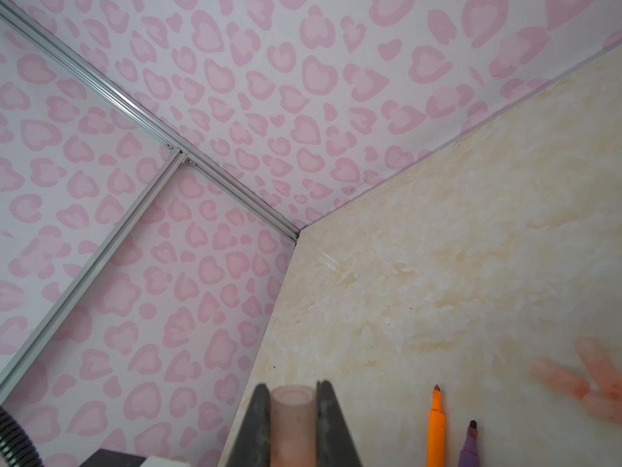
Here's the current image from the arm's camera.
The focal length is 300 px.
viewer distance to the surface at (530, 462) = 26 centimeters
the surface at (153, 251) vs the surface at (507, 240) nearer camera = the surface at (507, 240)
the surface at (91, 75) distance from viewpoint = 69 centimeters
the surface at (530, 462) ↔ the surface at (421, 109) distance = 49 centimeters
